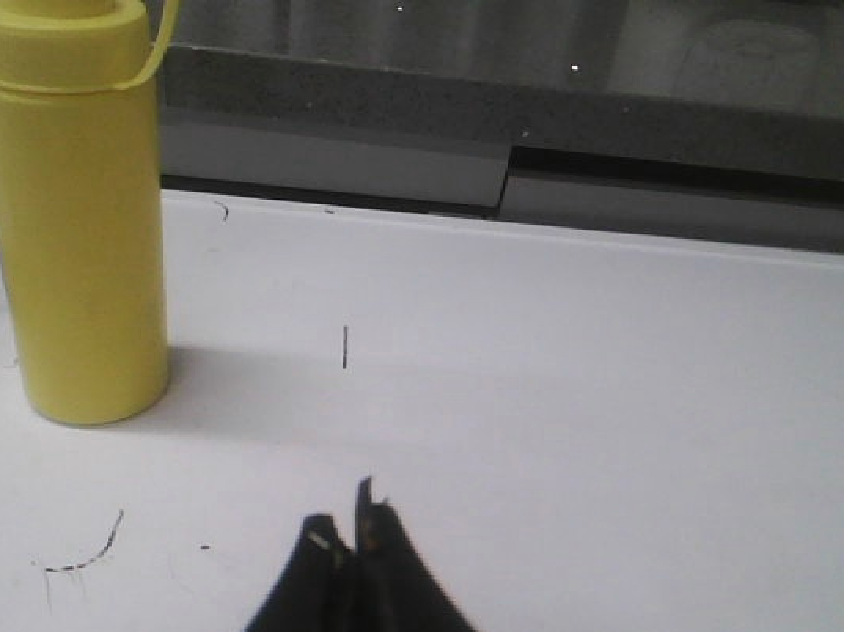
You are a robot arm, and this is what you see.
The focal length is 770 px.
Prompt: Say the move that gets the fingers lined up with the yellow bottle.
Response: Translate 9.1 centimeters left and 7.0 centimeters up.

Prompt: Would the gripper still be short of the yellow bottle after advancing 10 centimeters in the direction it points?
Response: Yes.

